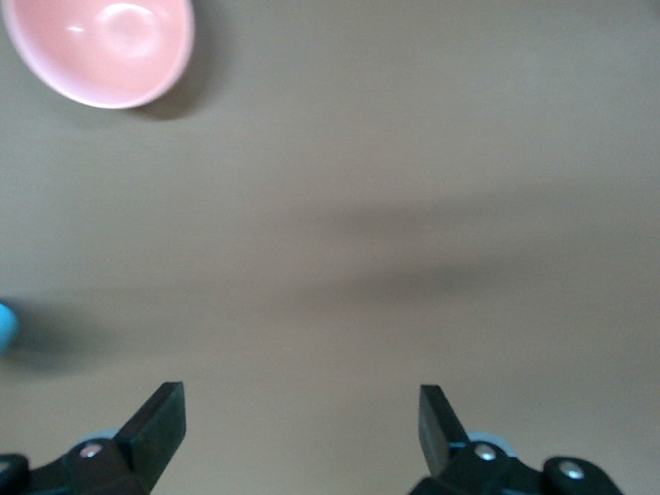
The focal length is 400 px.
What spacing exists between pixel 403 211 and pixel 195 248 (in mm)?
221

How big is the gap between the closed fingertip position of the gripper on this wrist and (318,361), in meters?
0.299

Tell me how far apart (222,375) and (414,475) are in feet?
0.908

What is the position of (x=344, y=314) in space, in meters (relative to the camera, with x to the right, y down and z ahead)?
(0.014, 0.072, 0.444)

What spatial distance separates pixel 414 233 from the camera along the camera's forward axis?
0.429m

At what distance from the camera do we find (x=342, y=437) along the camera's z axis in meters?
0.482

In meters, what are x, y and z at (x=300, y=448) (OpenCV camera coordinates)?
(-0.039, 0.241, 0.480)

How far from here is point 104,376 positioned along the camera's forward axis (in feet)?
1.430

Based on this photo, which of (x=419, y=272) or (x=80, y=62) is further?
(x=419, y=272)

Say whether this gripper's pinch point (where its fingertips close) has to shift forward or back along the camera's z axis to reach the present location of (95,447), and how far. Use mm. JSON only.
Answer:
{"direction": "back", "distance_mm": 58}

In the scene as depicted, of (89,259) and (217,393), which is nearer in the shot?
(89,259)

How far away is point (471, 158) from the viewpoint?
416 millimetres

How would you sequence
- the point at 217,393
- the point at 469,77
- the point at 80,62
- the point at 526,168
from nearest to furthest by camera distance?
the point at 80,62 < the point at 469,77 < the point at 526,168 < the point at 217,393

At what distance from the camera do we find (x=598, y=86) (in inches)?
16.16

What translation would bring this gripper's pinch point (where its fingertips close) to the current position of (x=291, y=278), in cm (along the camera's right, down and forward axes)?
(-3.3, -2.8, 26.5)

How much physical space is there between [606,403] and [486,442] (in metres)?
0.525

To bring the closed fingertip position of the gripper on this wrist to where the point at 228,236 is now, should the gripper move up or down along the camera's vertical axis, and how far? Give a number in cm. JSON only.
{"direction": "up", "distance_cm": 7.3}

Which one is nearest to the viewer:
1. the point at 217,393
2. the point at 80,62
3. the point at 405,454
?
the point at 80,62

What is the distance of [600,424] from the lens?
51.3cm

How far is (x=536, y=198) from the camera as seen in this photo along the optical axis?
433 millimetres

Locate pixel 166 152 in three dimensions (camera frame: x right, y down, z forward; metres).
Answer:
(-0.162, -0.095, 0.388)

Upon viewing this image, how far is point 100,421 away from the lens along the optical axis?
44.8 cm

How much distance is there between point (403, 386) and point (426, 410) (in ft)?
1.169

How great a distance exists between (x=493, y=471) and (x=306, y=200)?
33.8 centimetres

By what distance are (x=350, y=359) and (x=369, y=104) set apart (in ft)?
0.910

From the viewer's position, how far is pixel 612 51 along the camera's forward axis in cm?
40.4

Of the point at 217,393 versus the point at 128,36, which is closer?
the point at 128,36
